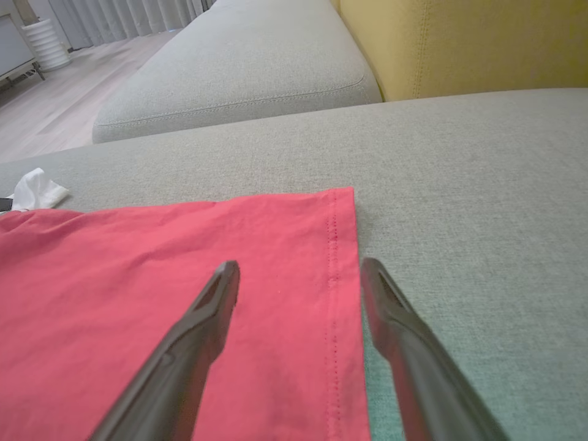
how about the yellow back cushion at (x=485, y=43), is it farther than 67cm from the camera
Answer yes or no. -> no
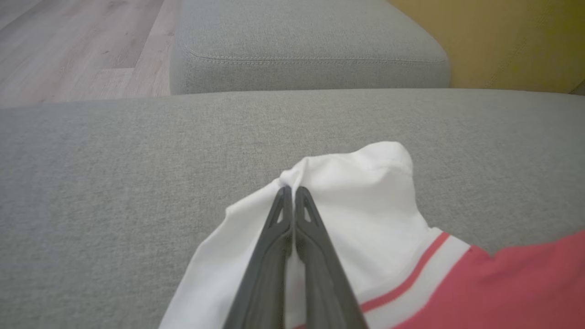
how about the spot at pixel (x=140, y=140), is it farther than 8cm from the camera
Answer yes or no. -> yes
